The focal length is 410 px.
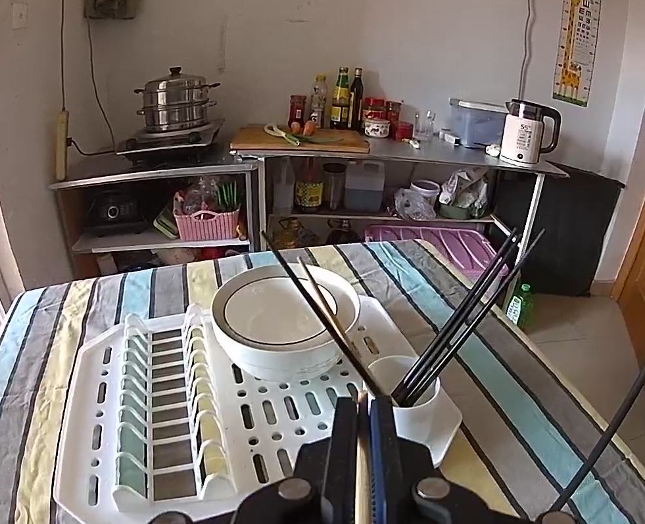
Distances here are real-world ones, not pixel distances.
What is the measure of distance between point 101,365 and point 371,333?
0.331m

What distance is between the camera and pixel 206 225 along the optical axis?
4.251 feet

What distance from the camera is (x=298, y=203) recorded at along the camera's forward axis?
1.633m

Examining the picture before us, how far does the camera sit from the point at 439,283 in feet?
1.985

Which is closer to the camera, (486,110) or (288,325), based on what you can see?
(288,325)

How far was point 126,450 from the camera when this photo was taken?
314mm

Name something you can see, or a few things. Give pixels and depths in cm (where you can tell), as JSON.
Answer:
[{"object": "white drying rack", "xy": [104, 443], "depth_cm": 32.0}, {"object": "white utensil cup", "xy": [420, 410], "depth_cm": 30.7}, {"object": "white bowl", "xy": [285, 325], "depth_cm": 42.5}, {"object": "table", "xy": [39, 509]}]

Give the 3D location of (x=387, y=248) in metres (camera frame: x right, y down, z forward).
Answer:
(0.113, -0.025, 0.702)

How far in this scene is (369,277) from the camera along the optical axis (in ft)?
2.020

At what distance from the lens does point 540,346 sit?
1525mm

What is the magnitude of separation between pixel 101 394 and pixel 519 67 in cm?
190.5

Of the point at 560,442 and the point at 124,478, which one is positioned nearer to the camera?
the point at 124,478

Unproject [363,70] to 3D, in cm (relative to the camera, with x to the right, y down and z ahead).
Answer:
(15.0, -78.9, 152.1)

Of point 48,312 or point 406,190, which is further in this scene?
point 406,190

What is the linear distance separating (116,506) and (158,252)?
1.355m

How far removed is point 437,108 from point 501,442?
5.067ft

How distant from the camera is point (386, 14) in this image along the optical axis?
141.6cm

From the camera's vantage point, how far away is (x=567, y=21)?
4.596 feet
